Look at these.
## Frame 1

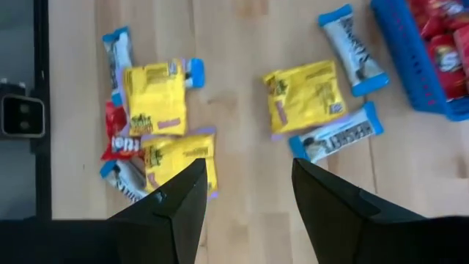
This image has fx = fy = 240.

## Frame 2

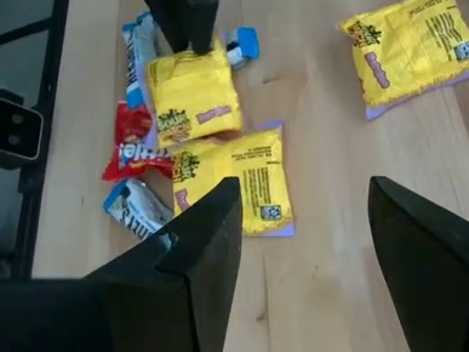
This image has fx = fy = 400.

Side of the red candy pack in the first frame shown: right.
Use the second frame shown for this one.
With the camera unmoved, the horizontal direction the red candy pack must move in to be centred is right.
